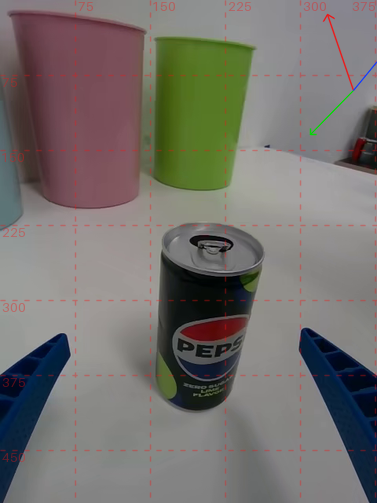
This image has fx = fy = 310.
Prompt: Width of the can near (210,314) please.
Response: About 4.9 cm

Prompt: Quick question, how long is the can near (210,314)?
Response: About 11.3 cm

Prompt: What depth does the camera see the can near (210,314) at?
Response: About 14.9 cm

